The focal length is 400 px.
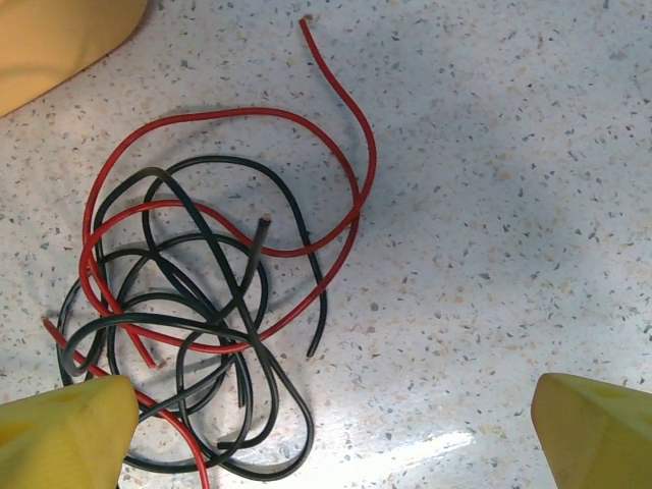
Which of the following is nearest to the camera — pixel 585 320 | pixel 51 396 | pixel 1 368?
pixel 51 396

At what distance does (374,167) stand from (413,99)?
0.044 m

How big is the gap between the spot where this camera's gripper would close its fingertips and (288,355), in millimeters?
90

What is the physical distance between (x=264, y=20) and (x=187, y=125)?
6.1 cm

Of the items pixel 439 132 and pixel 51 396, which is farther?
pixel 439 132

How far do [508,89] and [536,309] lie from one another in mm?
98

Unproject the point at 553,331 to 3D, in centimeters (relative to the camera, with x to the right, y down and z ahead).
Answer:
(9.8, 3.6, 17.1)

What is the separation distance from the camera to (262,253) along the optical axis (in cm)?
17.6

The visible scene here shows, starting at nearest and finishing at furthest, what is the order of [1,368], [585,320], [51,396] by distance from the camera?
[51,396], [585,320], [1,368]

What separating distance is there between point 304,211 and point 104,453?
0.396 feet

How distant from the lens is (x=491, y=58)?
0.176 metres

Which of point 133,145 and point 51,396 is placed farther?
point 133,145

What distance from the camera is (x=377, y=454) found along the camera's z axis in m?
0.176

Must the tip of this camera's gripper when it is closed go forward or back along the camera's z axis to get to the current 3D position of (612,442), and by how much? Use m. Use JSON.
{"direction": "back", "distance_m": 0.024}

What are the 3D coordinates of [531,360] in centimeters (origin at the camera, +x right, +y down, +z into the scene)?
(8.8, 4.8, 17.2)

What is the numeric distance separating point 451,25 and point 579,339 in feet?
0.490

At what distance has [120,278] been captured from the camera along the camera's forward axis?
0.613ft

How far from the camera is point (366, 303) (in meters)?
0.178

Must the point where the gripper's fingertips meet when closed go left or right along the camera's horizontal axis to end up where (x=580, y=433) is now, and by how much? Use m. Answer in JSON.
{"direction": "right", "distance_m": 0.048}

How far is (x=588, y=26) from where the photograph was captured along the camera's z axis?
0.173 m

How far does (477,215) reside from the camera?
175 millimetres

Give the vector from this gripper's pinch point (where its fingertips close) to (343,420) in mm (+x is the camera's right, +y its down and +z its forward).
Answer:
(6, 42, 84)

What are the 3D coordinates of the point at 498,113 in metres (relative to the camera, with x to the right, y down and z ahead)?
(0.076, -0.060, 0.176)

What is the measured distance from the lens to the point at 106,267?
0.187m

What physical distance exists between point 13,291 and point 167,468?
11.2 cm

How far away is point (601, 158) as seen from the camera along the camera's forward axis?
0.563ft
